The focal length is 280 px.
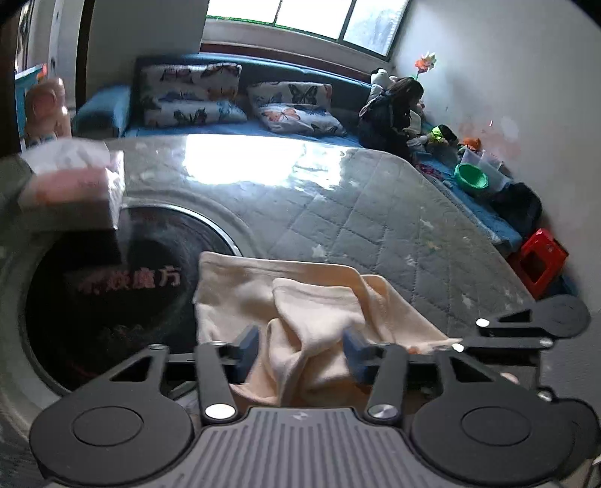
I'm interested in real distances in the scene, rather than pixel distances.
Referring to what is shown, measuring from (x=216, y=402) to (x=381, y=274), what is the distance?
281 millimetres

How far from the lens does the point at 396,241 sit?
378 millimetres

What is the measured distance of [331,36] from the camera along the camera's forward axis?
82.99 inches

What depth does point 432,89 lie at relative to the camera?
2099mm

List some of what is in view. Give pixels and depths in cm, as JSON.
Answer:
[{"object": "dark round inset", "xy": [113, 300], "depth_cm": 20.4}, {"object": "quilted bench", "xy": [394, 225], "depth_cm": 40.6}]

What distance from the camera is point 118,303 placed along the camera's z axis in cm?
20.5

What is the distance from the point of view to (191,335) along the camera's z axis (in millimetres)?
208

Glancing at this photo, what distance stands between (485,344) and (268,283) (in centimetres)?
18.6

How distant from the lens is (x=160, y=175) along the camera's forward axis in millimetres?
346

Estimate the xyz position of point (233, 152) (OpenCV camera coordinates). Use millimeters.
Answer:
(-119, -191, 441)

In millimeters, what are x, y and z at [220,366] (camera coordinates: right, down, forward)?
(-27, 33, 85)

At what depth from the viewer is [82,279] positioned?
20.5 cm

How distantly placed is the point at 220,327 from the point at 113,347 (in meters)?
0.093

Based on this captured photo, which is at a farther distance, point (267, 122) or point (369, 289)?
point (267, 122)

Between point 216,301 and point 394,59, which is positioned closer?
point 216,301

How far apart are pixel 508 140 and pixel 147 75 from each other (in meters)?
2.555

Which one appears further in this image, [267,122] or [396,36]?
[396,36]

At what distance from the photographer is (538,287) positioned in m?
1.332
